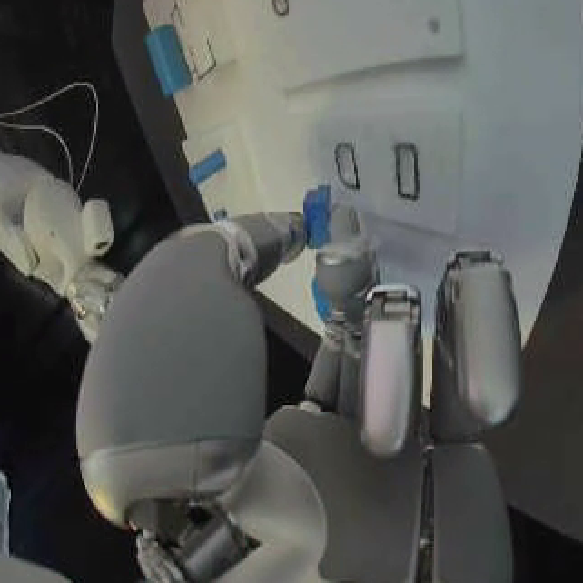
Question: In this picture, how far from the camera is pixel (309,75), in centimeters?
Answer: About 11.2 cm

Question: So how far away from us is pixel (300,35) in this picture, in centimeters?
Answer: About 10.0 cm

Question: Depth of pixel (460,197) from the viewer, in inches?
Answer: About 3.8 in

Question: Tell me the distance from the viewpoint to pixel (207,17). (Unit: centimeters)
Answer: About 12.4 cm

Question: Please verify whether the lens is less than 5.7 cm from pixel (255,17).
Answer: No

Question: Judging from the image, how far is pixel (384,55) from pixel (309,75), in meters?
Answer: About 0.045 m

